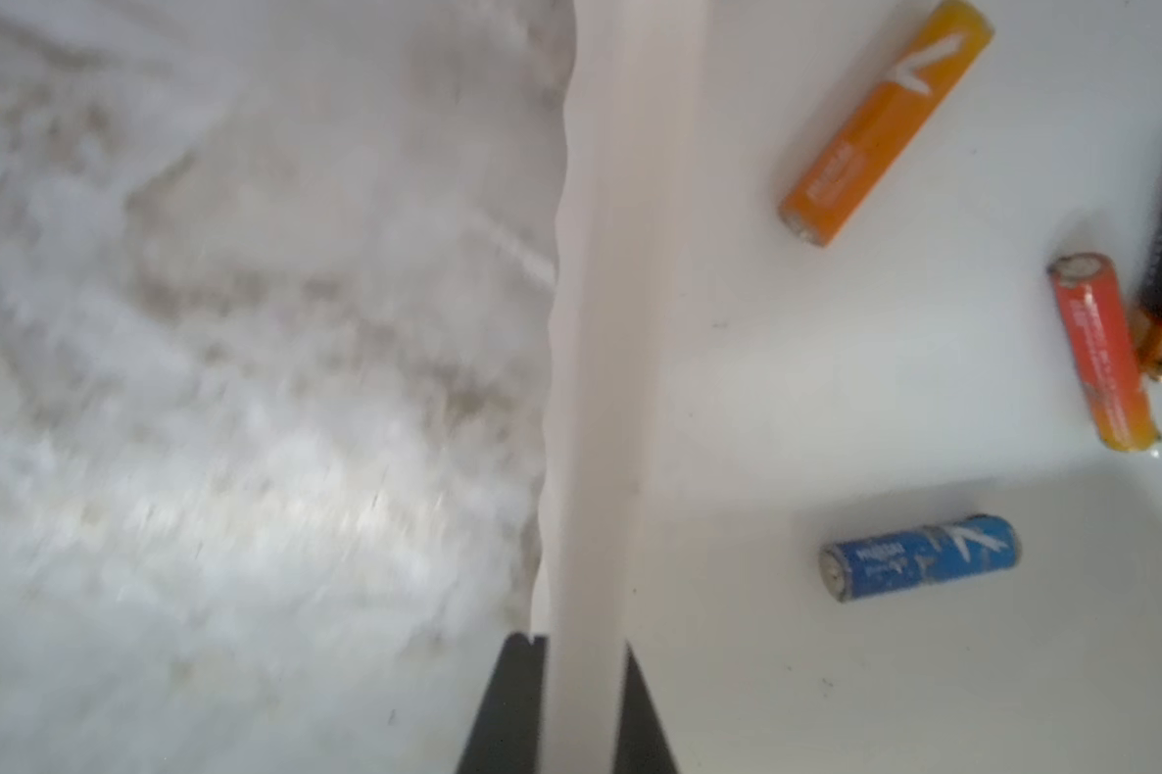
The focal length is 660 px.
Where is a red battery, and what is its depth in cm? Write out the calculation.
Pixel: (1102, 354)
Endpoints: (1076, 254), (1130, 451)
Size in pixels = √((1130 − 1076)² + (451 − 254)²) = 204 px
Real size ≈ 4.5 cm
Distance from the camera = focal length × real size ÷ size in pixels = 660 × 4.5 ÷ 204 = 14.6 cm
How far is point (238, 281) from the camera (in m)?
0.14
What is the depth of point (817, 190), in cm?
12.3
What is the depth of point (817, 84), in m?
0.12
